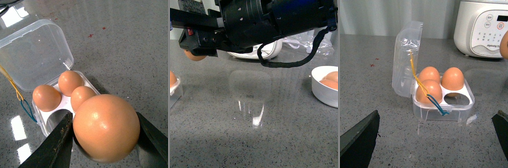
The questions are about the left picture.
Before I do anything, I need to know how wide the egg @ (105,127) is.
38 millimeters

From where the camera stands, is the box @ (51,117) or the egg @ (105,127) closer?
the egg

Can you measure the egg @ (105,127) to the box @ (51,117)?
165 millimeters

